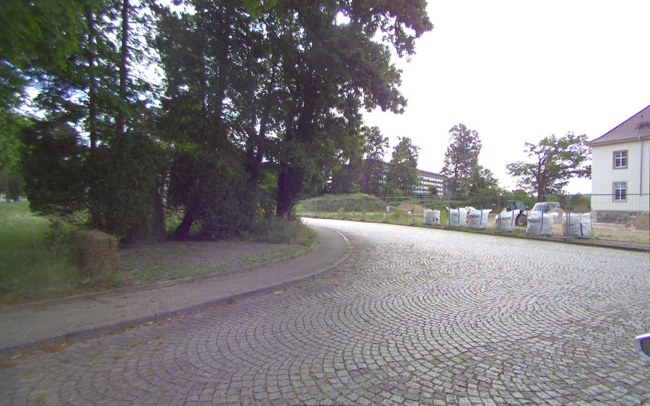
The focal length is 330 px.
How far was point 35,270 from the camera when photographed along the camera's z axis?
223 inches

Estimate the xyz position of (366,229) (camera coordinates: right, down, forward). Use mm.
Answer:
(2163, 1315, 18682)

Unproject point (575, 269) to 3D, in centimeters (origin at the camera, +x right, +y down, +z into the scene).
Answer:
(589, 145, 791)

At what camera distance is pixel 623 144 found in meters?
41.0

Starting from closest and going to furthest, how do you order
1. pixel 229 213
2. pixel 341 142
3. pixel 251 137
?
1. pixel 229 213
2. pixel 251 137
3. pixel 341 142

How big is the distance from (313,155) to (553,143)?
80960 millimetres

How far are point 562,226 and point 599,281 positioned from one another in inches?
442

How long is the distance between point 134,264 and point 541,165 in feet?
278

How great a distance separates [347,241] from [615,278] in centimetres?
846

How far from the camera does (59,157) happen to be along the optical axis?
869 centimetres

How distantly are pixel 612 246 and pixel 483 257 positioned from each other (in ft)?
23.6

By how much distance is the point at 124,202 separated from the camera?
9163 mm

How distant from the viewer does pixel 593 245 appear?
12.6 m

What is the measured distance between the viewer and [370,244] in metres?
12.8

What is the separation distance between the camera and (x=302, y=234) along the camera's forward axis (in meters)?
13.6

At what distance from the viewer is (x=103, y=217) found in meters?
9.31

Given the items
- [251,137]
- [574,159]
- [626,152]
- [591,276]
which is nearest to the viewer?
[591,276]

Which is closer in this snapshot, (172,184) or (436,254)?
(436,254)

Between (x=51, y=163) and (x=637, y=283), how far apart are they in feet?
44.7

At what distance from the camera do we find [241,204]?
1354cm

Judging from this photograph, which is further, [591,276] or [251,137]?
[251,137]

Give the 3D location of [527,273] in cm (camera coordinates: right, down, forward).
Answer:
(448, 146, 748)

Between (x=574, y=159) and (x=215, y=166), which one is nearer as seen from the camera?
(x=215, y=166)
